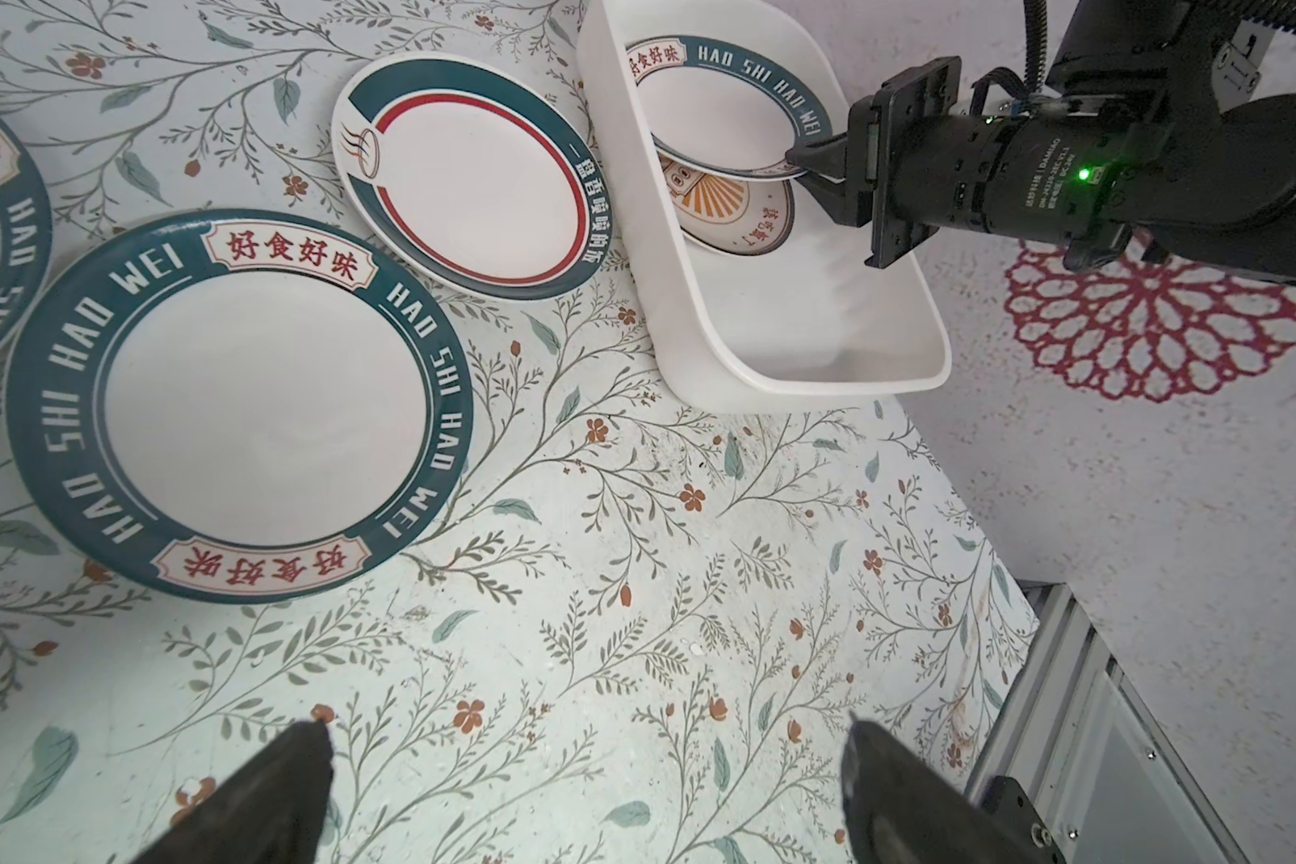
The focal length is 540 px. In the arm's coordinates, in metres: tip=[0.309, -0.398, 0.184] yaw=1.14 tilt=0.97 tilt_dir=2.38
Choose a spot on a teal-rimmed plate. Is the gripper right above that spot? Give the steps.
Teal-rimmed plate: pixel (239, 393)
Spot straight below the gripper: (420, 720)
Error right in the image: about -0.099 m
Error up in the image: about 0.129 m
Image right, in the arm's axes = (cos(yaw), sin(yaw)) = (cos(1.14), sin(1.14)) = (0.418, 0.909)
Image up, in the arm's axes = (-sin(yaw), cos(yaw)) = (-0.909, 0.418)
Move = error right * image right + error up * image up = -0.099 * (0.418, 0.909) + 0.129 * (-0.909, 0.418) = (-0.159, -0.036) m
New position = tip + move = (0.309, -0.398) + (-0.159, -0.036) = (0.150, -0.434) m
Distance to move = sqrt((-0.159)^2 + (-0.036)^2) = 0.163 m
Lined up (within 0.02 m)? 0.163 >= 0.02, so no
